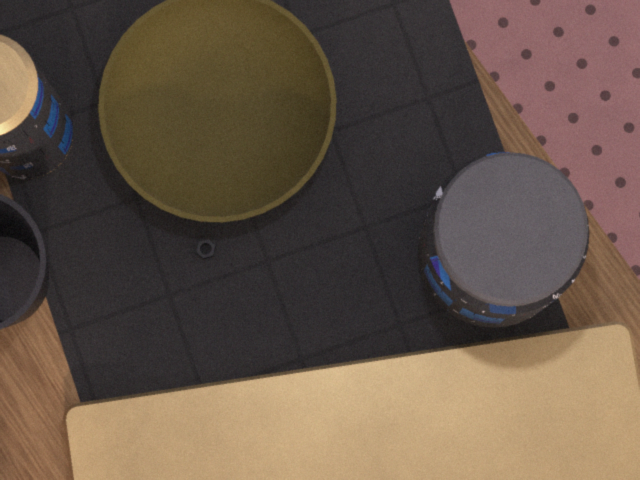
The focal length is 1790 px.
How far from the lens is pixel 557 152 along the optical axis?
74.28 inches

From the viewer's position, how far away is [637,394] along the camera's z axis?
38.69 inches

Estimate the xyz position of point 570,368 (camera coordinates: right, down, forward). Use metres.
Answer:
(0.138, 0.071, 0.985)

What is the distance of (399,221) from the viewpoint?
39.67 inches

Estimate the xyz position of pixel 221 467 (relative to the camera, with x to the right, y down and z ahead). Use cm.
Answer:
(-5.4, 12.4, 97.9)

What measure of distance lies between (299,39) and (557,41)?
94.9 cm

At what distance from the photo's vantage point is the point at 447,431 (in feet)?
3.218

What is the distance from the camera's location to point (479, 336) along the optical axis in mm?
999

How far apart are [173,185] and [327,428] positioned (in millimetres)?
160

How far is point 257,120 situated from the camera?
101.1 cm

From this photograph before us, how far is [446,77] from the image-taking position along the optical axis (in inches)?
40.08

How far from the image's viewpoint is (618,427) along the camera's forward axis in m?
0.981

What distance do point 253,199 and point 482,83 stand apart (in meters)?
0.147

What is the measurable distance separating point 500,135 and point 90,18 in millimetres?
243

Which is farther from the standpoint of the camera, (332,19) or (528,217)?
(332,19)

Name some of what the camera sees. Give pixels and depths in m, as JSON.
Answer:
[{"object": "jar", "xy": [502, 239], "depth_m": 0.894}]

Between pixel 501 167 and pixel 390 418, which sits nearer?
pixel 501 167
